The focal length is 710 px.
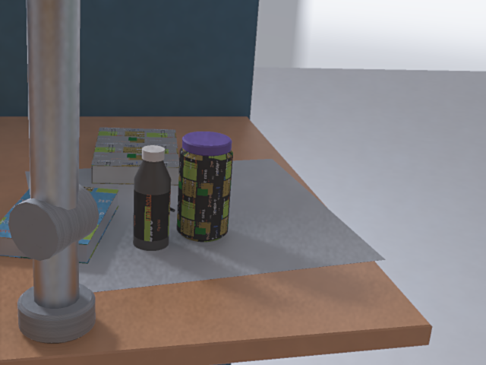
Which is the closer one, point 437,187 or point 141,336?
point 141,336

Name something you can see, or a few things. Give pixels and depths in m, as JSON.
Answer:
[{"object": "bottle", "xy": [152, 201], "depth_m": 0.951}, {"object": "jar", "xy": [204, 185], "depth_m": 0.977}]

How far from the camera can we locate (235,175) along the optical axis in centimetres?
127.9

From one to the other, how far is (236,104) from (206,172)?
697 mm

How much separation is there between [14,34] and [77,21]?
878 mm

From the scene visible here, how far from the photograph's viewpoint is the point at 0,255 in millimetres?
932

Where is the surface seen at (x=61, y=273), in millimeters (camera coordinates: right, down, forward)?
(-192, 96, 747)

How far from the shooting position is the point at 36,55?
662 millimetres

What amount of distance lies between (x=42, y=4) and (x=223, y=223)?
0.459 m

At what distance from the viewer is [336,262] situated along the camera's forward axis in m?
0.984

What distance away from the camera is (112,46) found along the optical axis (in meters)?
1.528

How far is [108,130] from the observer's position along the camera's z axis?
136.6cm

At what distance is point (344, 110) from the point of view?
4702mm

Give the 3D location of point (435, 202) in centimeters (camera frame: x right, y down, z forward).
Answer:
(88.8, 9.3, 326.5)

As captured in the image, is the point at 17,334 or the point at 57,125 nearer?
the point at 57,125

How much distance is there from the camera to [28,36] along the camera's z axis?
66.3 cm

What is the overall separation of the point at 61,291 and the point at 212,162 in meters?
0.297

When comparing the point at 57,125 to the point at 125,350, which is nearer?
the point at 57,125
